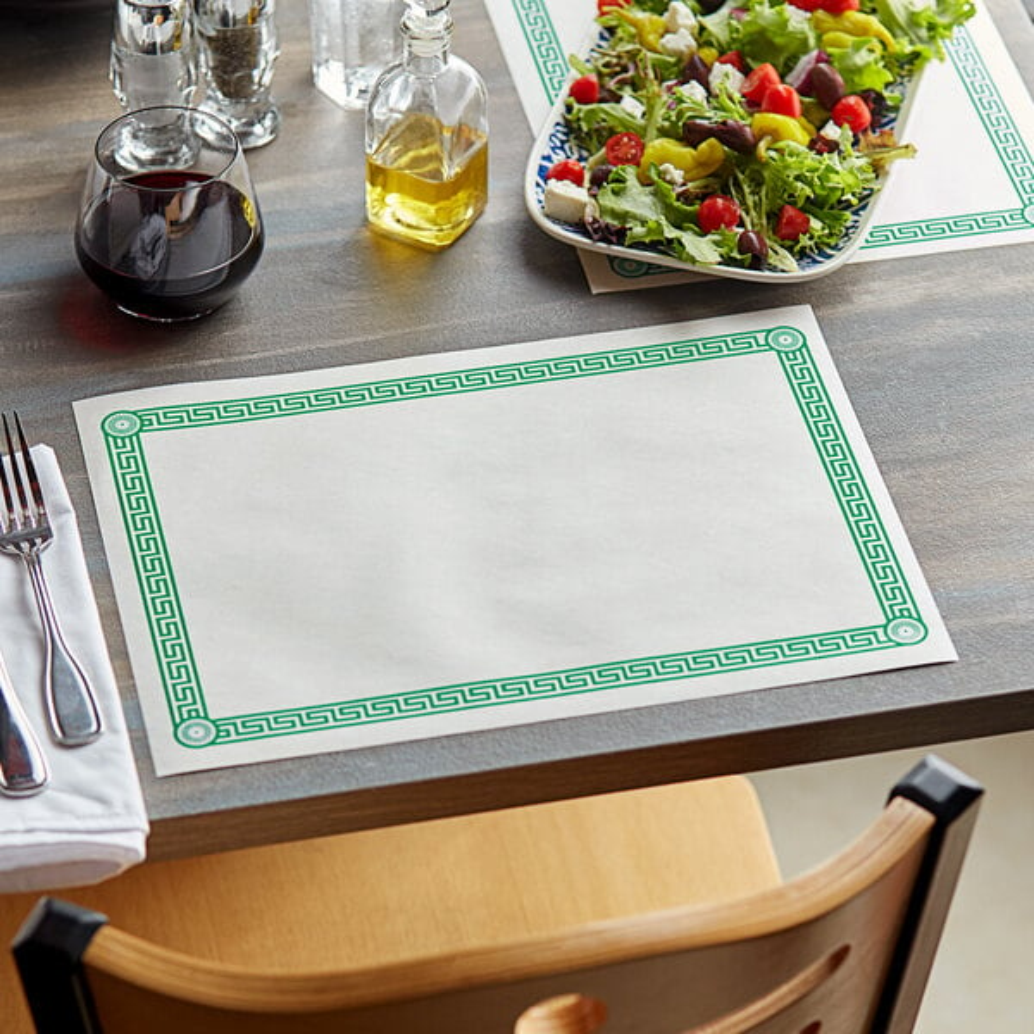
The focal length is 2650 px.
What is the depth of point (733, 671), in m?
1.203
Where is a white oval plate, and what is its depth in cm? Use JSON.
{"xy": [645, 254], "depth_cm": 135.2}
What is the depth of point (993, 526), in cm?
126.6
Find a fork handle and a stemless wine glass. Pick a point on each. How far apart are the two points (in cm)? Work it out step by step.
Fork handle: at (62, 674), depth ≈ 117.5 cm
Stemless wine glass: at (168, 214), depth ≈ 128.0 cm
Difference in the image plane ≈ 21.9 cm
Depth difference = 128.0 − 117.5 = 10.5 cm
Distance = √(difference in the image plane² + depth difference²) = √(21.9² + 10.5²) = 24.3 cm
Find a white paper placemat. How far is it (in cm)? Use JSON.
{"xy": [497, 541], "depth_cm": 124.7}
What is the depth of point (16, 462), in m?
1.251
